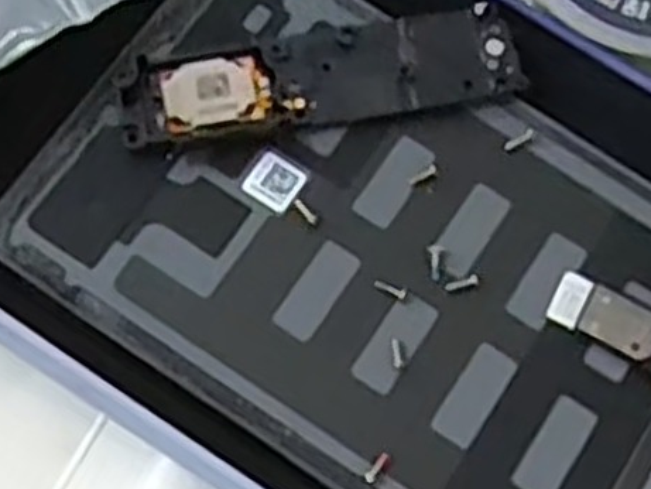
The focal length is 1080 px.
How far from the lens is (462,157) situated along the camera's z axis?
0.186m

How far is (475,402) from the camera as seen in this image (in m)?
0.172

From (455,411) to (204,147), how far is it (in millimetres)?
60

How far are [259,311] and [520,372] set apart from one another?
0.043 meters

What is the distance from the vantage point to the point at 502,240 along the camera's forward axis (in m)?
0.182

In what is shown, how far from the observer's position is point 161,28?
18.8 centimetres

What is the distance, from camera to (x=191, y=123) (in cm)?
18.0

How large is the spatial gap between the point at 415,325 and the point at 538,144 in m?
0.040

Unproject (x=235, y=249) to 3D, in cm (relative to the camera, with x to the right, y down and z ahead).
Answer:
(-1.5, 0.1, 17.7)

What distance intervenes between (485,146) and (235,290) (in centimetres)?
5.0

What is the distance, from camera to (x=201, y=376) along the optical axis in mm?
167

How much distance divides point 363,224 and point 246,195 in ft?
0.066

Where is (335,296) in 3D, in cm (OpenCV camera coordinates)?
(0.2, 0.8, 17.6)

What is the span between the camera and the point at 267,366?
0.170m

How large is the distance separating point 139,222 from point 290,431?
43 mm

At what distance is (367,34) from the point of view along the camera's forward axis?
0.190 m

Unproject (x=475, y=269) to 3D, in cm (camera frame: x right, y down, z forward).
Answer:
(2.5, 0.4, 18.0)

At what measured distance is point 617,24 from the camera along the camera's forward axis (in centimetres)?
18.7
